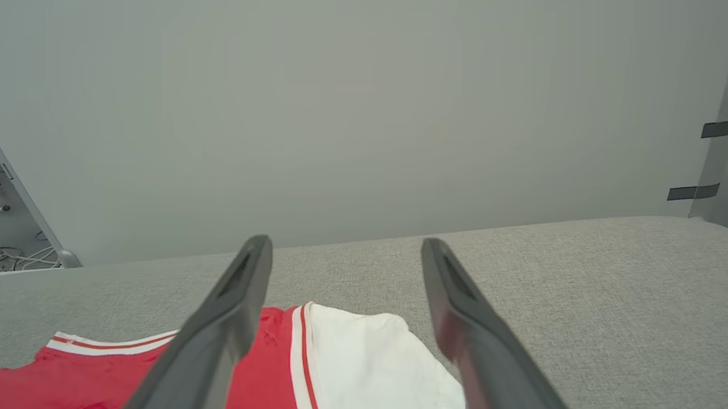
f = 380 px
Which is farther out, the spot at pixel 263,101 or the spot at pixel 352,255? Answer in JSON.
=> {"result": "spot at pixel 263,101"}
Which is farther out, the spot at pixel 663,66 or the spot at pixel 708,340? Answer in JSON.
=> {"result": "spot at pixel 663,66"}
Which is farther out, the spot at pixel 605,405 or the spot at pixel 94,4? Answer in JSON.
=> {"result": "spot at pixel 94,4"}
